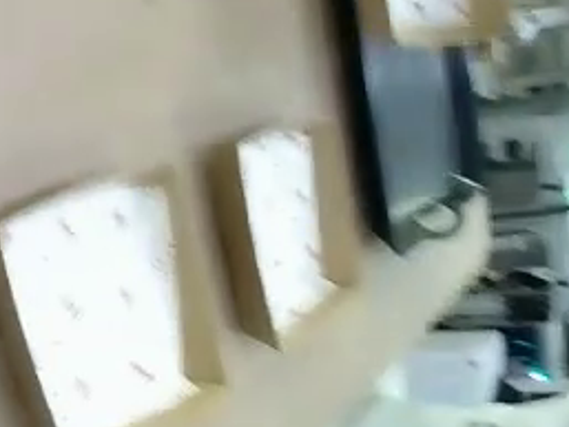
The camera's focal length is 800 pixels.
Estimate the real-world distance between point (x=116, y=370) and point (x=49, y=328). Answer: About 5.5 centimeters.
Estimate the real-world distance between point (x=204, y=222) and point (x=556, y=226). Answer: About 215.6 centimeters.
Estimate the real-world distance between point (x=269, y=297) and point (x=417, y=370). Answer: About 187.6 centimeters.
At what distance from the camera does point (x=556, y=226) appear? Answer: About 247.5 centimeters.
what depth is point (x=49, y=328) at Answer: About 40.4 centimeters.
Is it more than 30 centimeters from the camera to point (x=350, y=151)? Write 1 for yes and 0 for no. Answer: 1
